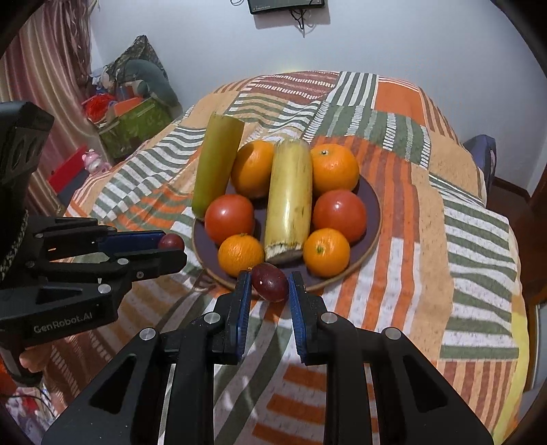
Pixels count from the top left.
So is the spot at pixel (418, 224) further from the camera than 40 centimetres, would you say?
no
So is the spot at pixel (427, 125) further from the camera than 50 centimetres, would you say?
no
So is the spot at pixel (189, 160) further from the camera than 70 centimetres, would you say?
no
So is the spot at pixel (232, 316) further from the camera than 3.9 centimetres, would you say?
yes
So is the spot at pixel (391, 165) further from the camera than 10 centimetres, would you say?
yes
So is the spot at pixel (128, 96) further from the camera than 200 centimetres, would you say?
no
